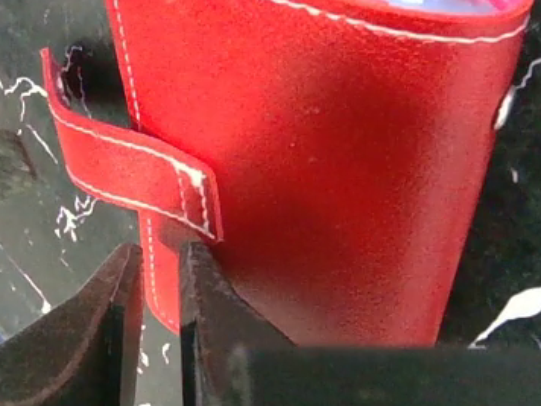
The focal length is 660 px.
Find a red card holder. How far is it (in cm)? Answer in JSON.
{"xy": [313, 95], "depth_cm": 10.1}
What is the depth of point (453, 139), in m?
0.09
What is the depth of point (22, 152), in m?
0.10
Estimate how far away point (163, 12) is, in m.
0.11
